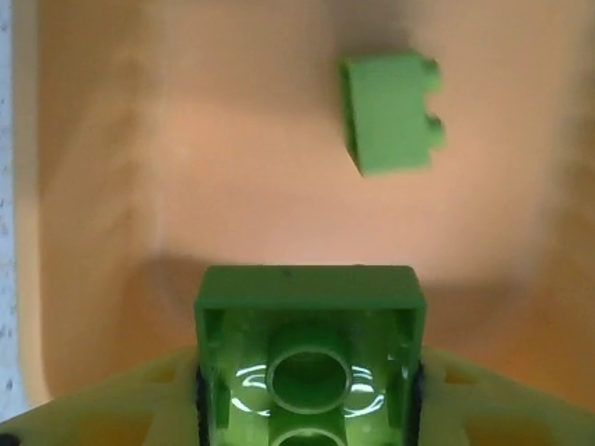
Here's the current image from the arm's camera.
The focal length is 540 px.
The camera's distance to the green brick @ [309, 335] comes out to 79 millimetres.
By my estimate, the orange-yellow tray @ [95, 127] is 157 millimetres from the camera.
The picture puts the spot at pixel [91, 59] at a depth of 148 millimetres.
